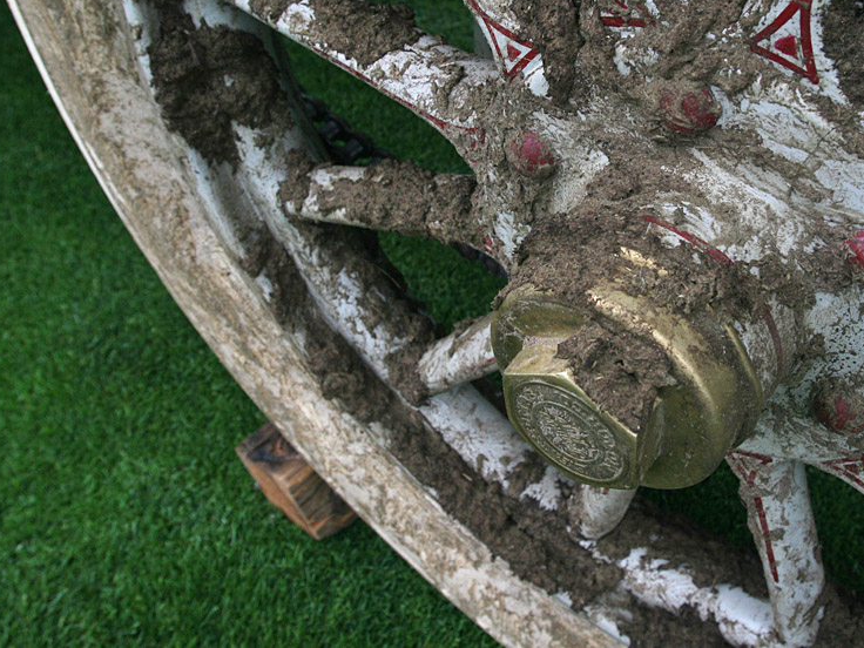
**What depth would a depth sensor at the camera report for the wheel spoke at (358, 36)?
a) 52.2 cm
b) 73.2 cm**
b

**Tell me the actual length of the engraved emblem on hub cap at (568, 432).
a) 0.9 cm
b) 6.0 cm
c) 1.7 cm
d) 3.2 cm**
b

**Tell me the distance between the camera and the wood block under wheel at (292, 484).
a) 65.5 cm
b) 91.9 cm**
b

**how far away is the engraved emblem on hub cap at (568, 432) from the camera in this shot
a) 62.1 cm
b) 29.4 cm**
a

